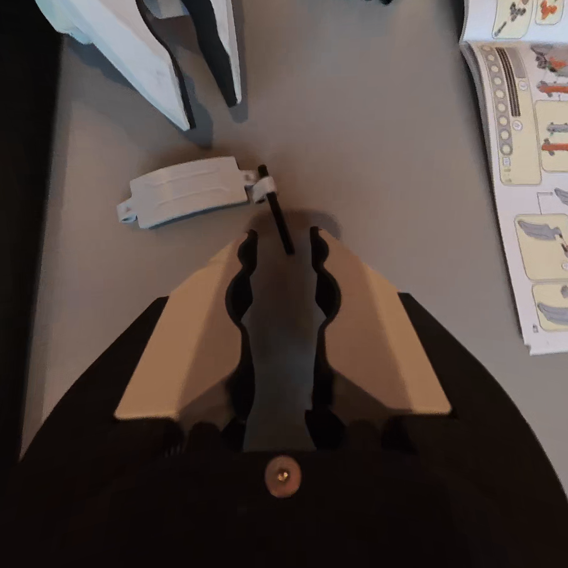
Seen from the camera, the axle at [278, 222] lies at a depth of six inches.
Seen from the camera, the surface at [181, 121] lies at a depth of five inches.
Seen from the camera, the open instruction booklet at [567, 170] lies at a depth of seven inches.
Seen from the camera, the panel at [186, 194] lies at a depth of six inches.
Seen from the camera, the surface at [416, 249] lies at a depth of six inches.
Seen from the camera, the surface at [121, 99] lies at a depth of six inches.
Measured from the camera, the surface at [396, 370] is three inches away.
